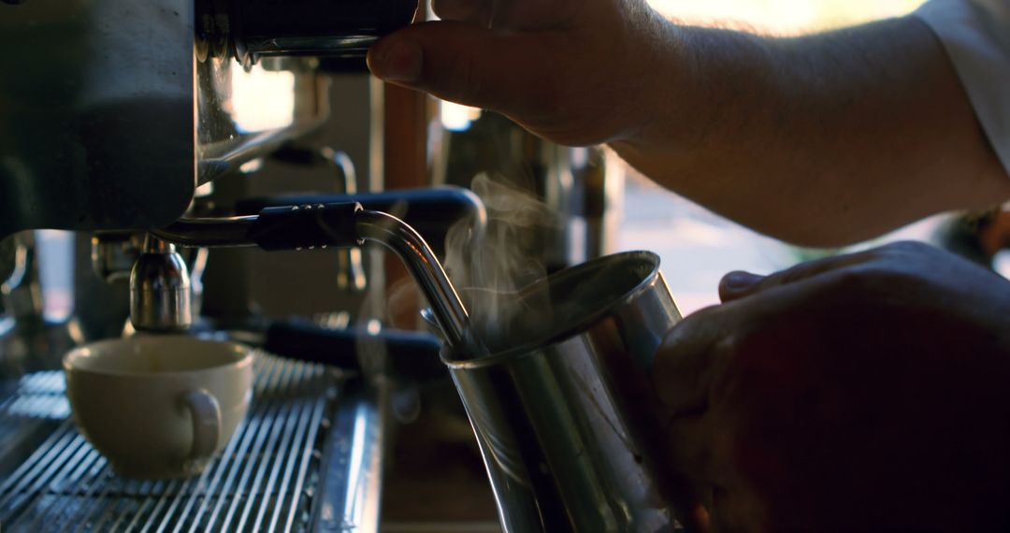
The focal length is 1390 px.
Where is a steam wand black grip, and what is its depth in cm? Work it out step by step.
Location: (306, 226)
Edge pixels: (245, 234), (354, 223)
Span in pixels = √((354 - 245)² + (234 - 223)²) = 110 px
Physical span ≈ 4.5 cm
Distance from the camera = focal length · physical span / span in pixels = 1390 · 4.5 / 110 = 56.9 cm
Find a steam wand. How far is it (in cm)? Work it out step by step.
Location: (338, 236)
Edge pixels: (152, 232), (458, 295)
Span in pixels = √((458 - 152)² + (295 - 232)²) = 312 px
Physical span ≈ 12.8 cm
Distance from the camera = focal length · physical span / span in pixels = 1390 · 12.8 / 312 = 57.0 cm
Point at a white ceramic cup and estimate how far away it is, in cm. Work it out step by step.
Location: (158, 401)
Edge pixels: (71, 403), (251, 396)
Span in pixels = √((251 - 71)² + (403 - 396)²) = 180 px
Physical span ≈ 9.9 cm
Distance from the camera = focal length · physical span / span in pixels = 1390 · 9.9 / 180 = 76.5 cm
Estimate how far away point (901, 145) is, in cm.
99.5
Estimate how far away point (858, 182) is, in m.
1.006
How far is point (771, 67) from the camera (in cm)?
90.8
